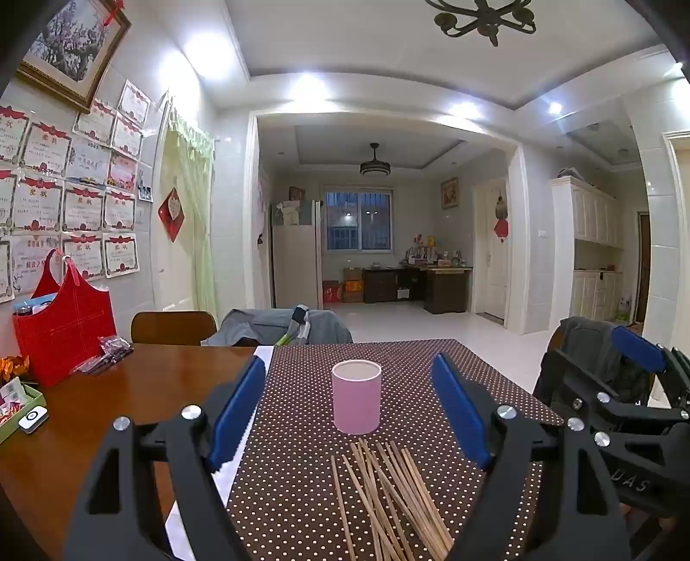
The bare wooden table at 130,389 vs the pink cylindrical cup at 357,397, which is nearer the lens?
pink cylindrical cup
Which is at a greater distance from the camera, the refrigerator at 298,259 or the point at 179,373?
refrigerator at 298,259
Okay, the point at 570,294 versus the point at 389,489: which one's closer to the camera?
point at 389,489
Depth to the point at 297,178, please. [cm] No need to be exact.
429
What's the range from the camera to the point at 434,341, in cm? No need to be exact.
82
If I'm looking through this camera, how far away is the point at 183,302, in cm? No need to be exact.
187
